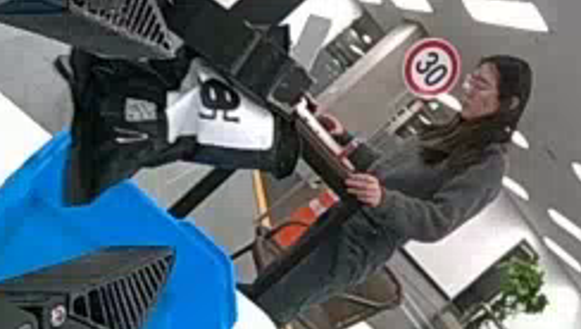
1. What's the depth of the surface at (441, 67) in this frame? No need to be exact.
Roughly 12 ft.
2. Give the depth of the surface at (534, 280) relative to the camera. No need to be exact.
Roughly 21 ft.
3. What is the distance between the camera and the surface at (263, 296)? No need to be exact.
Roughly 5 ft.
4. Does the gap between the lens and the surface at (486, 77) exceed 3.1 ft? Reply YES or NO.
YES.
